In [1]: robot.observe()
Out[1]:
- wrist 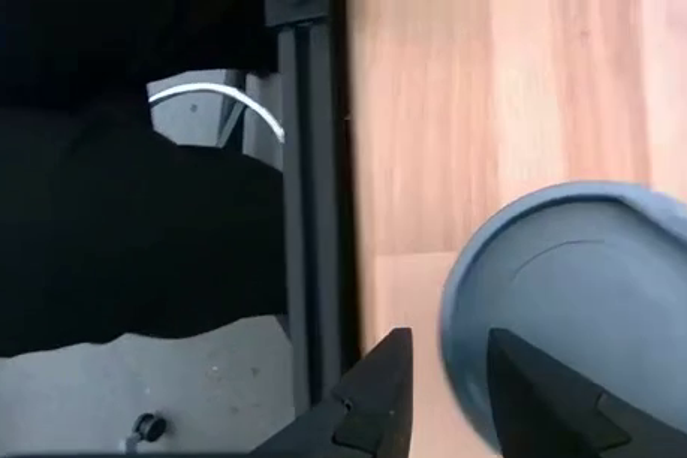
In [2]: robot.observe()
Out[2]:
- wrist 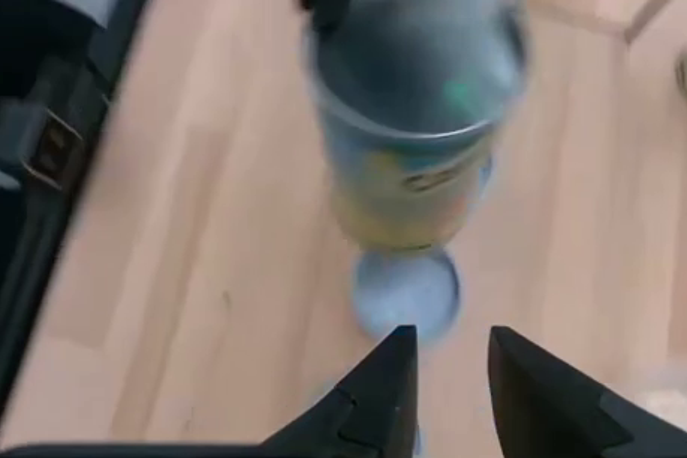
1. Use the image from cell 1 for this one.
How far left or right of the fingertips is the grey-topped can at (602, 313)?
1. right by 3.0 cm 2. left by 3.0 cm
1
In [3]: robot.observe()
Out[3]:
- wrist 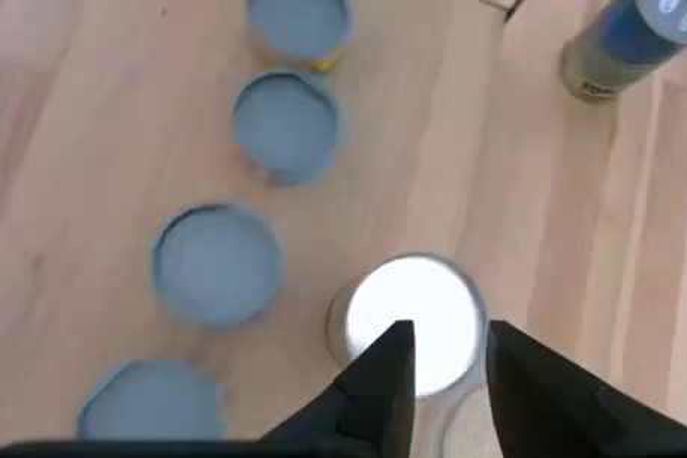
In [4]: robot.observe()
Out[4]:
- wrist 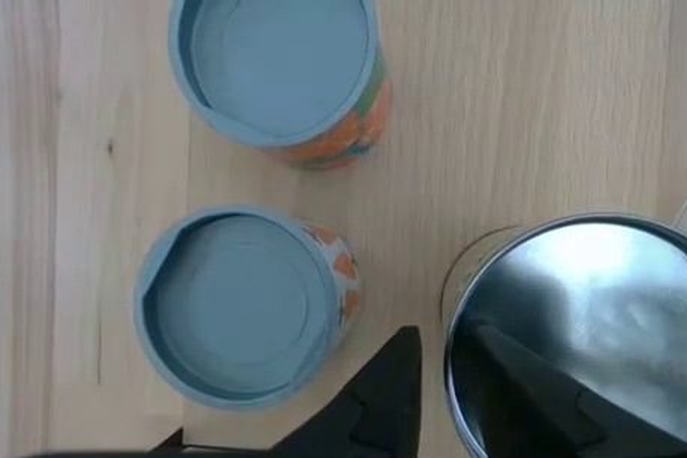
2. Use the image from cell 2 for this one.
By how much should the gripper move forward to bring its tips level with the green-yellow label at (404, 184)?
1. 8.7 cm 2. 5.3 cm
2
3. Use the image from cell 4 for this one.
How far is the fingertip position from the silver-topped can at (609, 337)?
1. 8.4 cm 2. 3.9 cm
2
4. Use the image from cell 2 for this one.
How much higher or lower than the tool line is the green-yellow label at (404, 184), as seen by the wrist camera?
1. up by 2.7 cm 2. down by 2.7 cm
1
